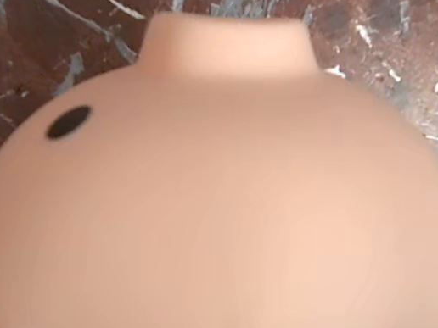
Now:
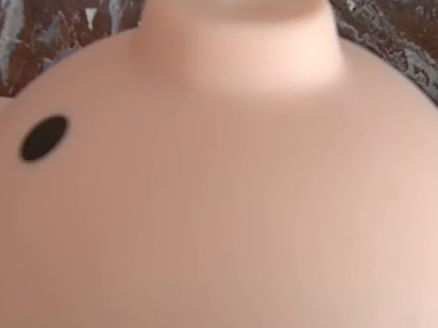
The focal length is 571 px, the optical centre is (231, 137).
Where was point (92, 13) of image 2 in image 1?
out of view
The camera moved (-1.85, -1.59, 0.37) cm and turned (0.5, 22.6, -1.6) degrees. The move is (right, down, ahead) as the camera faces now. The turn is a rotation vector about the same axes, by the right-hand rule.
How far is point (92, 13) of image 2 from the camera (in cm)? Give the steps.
Same point in image 1: out of view, so can't triangulate
Depth ≈ 14.3 cm
